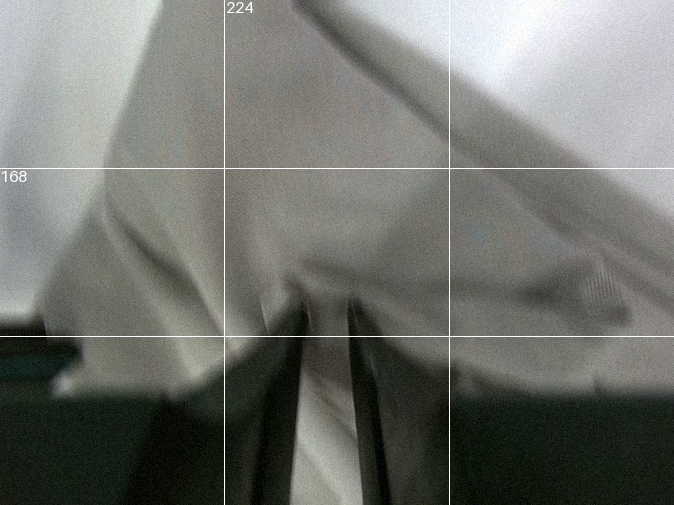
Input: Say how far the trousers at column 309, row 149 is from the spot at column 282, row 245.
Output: Estimated: 1.4 inches.
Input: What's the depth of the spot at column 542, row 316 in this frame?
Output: Somewhere near 5.4 inches.
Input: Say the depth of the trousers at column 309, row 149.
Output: Looks like 5.7 inches.
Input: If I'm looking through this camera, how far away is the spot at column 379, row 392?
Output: I'd estimate 3.1 inches.
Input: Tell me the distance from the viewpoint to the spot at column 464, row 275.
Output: 5.7 inches from the camera.
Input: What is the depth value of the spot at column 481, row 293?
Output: Around 5.7 inches.
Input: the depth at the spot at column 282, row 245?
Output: 6.1 inches from the camera.
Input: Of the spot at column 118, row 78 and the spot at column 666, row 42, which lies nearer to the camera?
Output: The closer one is the spot at column 666, row 42.
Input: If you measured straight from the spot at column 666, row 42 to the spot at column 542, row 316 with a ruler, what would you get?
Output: roughly 3.6 inches
